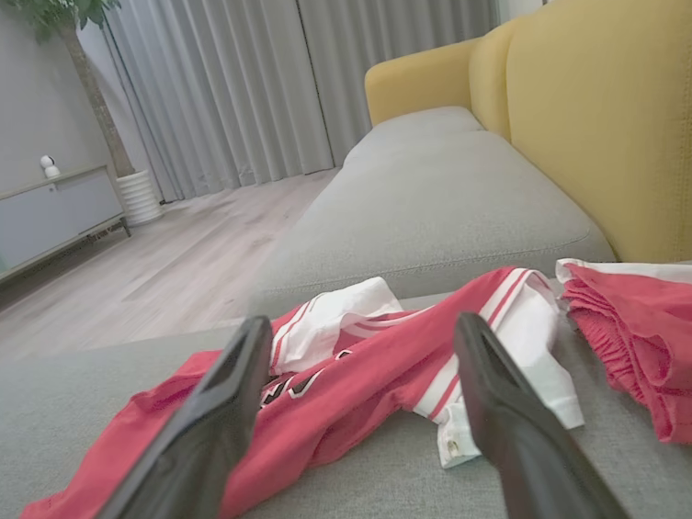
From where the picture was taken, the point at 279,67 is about 3.72 metres away.
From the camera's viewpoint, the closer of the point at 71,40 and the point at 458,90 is the point at 458,90.
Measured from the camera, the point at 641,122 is 0.54 metres away.
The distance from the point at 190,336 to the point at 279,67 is 3.61 metres.
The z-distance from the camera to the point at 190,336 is 0.51 metres.
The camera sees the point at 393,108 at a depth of 2.85 metres.
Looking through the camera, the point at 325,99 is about 3.77 metres away.
